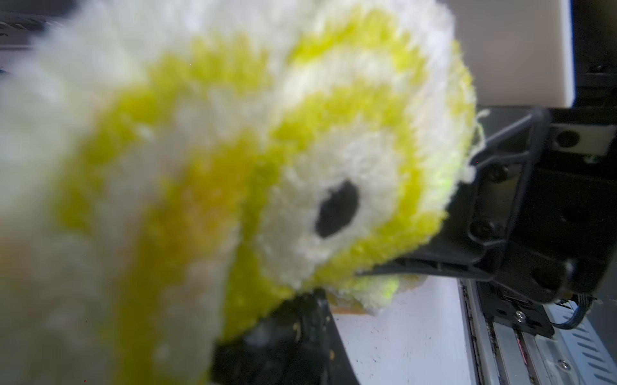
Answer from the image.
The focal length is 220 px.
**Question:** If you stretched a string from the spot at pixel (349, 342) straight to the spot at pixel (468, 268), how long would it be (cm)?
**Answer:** Approximately 23.6cm.

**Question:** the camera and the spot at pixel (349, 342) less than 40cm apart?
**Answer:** Yes.

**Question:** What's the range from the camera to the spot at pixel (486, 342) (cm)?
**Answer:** Approximately 26.7cm.

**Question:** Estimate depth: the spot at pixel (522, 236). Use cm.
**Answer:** Approximately 8.7cm.

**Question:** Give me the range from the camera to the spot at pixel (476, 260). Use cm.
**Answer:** Approximately 8.5cm.

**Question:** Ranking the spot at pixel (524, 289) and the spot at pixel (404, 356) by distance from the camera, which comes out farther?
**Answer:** The spot at pixel (404, 356).

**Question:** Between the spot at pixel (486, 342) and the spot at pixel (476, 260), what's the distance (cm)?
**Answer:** Approximately 28.4cm.

